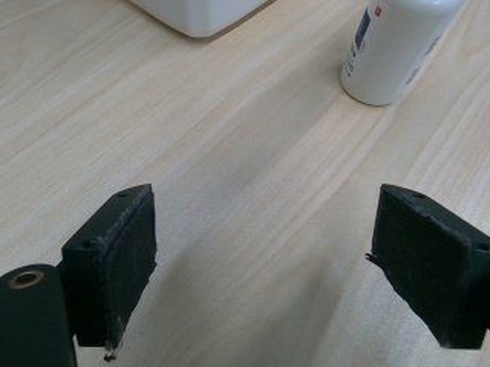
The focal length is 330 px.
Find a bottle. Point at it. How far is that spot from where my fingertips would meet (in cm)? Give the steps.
Where the fingertips would meet: pixel (264, 205), depth ~ 11.4 cm
Bottle: pixel (392, 46), depth ~ 12.8 cm
Ahead = object depth - fingertip depth = 12.8 - 11.4 = 1.4 cm
Right of the fingertips ~ 5.1 cm
Down from the fingertips ~ -6.1 cm
Distance = sqrt(ahead**2 + right**2 + down**2) = sqrt(1.4**2 + 5.1**2 + (-6.1)**2) = 8.1 cm
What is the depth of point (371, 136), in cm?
14.8
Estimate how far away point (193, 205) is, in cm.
13.0
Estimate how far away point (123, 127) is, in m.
0.15
